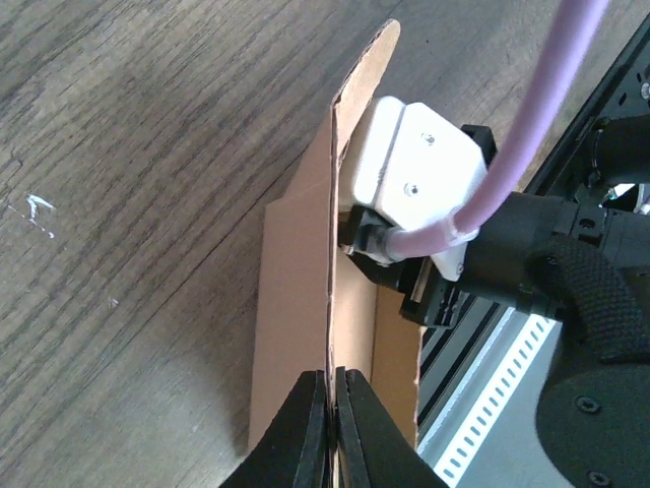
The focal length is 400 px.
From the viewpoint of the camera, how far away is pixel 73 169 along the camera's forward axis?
8.15 inches

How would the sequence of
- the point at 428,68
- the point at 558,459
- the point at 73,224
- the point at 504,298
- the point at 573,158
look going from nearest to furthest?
1. the point at 558,459
2. the point at 504,298
3. the point at 73,224
4. the point at 428,68
5. the point at 573,158

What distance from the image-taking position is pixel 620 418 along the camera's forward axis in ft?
0.339

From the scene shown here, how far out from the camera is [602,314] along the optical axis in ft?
0.384

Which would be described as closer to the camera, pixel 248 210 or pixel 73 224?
pixel 73 224

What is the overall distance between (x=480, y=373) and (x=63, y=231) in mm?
344

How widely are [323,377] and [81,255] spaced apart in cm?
18.5

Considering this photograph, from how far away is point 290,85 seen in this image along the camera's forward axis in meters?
0.255

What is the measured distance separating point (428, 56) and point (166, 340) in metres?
0.272

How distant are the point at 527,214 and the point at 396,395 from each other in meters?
0.164

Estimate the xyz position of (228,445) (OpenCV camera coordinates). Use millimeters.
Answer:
(-68, 132, 264)

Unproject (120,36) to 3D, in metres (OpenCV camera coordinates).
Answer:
(-0.111, -0.112, 0.209)

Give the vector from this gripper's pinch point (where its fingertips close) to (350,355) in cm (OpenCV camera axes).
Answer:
(1.5, 4.4, 19.5)

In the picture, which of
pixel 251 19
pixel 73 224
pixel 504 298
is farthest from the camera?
pixel 251 19

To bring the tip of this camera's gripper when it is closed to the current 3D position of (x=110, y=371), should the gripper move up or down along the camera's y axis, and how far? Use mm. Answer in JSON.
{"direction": "down", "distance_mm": 36}

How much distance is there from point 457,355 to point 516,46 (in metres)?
0.273

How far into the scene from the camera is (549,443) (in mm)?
119

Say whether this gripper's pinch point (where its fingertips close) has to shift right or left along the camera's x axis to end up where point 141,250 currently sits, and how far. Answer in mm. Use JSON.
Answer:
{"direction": "left", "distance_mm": 108}

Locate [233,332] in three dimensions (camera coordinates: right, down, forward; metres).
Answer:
(-0.062, 0.055, 0.257)

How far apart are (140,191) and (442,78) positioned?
0.235 m

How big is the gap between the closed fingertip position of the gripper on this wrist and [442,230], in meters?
0.056

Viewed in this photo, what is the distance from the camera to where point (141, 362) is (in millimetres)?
233

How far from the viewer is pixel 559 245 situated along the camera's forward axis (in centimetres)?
16.0

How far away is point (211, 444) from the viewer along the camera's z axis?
0.849 feet

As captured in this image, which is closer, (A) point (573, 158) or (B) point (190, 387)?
(B) point (190, 387)

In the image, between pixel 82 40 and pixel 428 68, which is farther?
pixel 428 68

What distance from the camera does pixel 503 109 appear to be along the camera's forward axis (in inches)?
13.47
